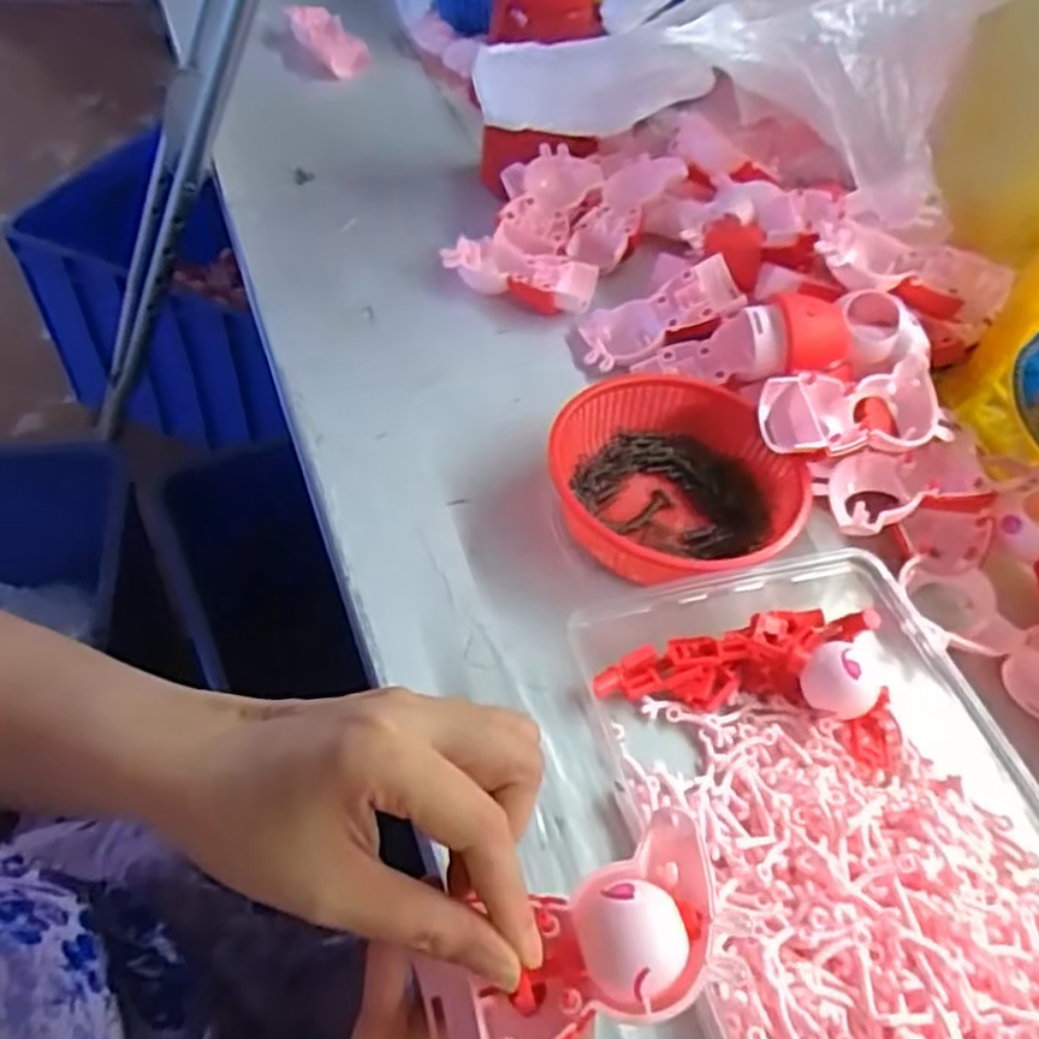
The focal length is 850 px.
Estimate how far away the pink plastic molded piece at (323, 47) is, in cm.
80.6
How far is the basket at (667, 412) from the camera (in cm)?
46.6
